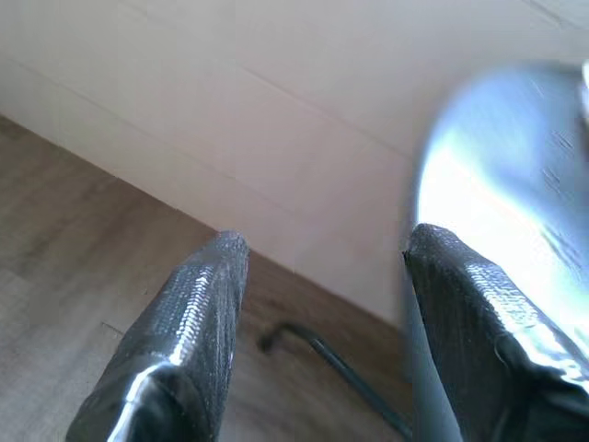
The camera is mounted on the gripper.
Can you tell how far the spot at pixel (216, 354) is from the camera (centimeters)? Digits only.
7
Next: the spot at pixel (317, 40) or the spot at pixel (129, 296), which is closer to the camera?
spot at pixel (317, 40)
Report the depth value at the spot at pixel (199, 301). (Unit: centimeters) Digits only.
7
In the actual world, the spot at pixel (317, 40) is how far from the spot at pixel (199, 301) (centimeters)? Digits only.
51
Can you estimate how far the spot at pixel (339, 335) is from the spot at pixel (216, 354) (centimeters)? Digits only.
85
